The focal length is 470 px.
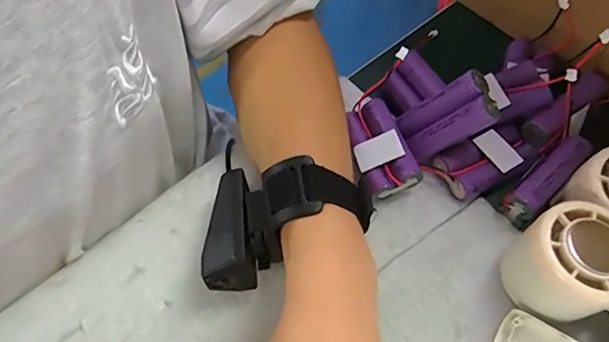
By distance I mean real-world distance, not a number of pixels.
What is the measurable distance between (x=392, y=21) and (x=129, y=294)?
1.535 metres

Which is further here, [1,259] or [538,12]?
[538,12]

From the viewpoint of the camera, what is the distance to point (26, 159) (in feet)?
0.737

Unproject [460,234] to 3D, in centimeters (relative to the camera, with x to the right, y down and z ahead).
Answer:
(10.1, 4.1, 30.6)

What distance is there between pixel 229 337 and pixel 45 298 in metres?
0.113

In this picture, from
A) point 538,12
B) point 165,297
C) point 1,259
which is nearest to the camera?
point 1,259

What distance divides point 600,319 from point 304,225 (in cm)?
18.8

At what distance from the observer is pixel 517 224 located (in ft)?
1.003

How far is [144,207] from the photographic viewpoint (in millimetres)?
323

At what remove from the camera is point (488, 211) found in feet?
1.022

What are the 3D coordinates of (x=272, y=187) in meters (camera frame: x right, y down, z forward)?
(-0.017, 0.009, 0.255)

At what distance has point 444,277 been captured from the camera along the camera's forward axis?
295mm

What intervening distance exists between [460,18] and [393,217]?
1.009ft

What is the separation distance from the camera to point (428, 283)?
293 mm

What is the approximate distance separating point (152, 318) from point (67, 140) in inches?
4.57

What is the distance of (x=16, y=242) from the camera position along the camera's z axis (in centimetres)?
25.4

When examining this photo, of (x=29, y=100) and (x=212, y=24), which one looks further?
(x=212, y=24)

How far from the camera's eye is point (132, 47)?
0.245m

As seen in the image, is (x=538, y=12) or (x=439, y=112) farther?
(x=538, y=12)

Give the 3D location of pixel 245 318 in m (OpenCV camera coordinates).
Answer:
(-0.035, 0.089, 0.285)

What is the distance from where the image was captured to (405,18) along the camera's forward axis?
1.600 metres

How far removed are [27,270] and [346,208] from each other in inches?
7.42

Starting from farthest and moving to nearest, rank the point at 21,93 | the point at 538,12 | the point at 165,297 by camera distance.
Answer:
1. the point at 538,12
2. the point at 165,297
3. the point at 21,93
